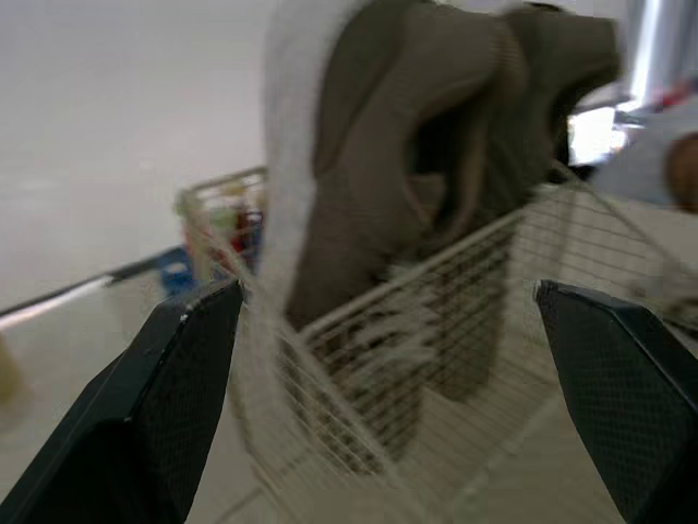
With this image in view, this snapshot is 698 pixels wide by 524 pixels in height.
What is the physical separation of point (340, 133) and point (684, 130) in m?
0.957

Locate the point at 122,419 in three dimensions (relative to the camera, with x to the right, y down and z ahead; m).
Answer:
(-0.030, 0.021, 0.056)

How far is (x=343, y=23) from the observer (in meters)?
0.176

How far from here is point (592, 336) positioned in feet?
0.258

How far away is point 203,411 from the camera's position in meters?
0.076

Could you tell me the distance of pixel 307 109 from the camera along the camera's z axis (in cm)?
19.1

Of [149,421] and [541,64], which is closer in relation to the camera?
[149,421]

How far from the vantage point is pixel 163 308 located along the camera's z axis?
7.5 centimetres

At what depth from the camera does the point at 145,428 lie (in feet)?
0.194

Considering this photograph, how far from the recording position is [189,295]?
8.2 cm

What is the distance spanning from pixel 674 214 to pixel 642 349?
34.06 inches

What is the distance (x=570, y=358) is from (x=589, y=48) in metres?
0.185

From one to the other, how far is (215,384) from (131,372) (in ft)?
0.070

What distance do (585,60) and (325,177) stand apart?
14.1 cm

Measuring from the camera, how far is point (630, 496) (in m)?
0.067

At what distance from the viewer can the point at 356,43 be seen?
17.2cm

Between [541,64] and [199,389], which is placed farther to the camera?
[541,64]

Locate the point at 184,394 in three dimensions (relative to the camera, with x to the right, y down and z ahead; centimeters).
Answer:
(-2.6, 2.1, 6.9)

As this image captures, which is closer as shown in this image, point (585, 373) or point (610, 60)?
point (585, 373)

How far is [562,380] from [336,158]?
0.416ft

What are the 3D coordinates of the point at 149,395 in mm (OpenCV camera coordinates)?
(-28, 19, 60)
